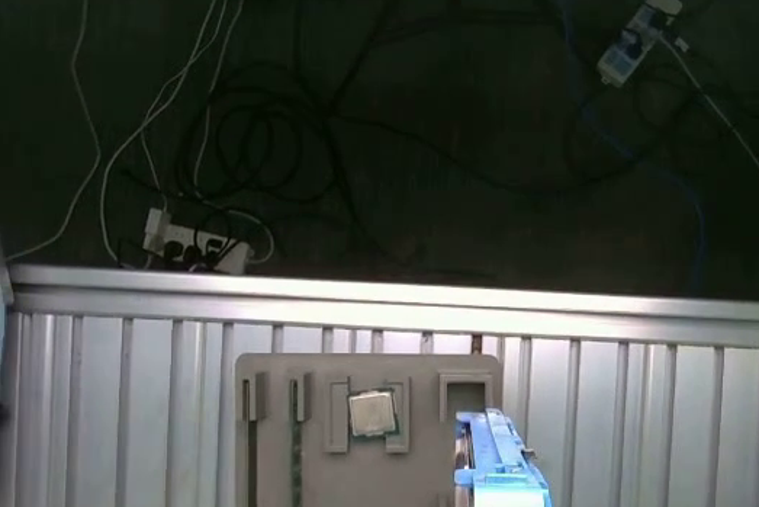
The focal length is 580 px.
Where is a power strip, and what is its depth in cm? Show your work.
Pixel: (163, 234)
Endpoints: (146, 227), (246, 266)
Apparent span = √((246 − 146)² + (266 − 227)²) = 107 px
Actual span ≈ 23.6 cm
Distance from the camera = focal length × actual span ÷ apparent span = 580 × 23.6 ÷ 107 = 127.9 cm
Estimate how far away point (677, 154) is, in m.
1.260
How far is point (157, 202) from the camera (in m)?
1.260
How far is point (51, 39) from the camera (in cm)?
126.1
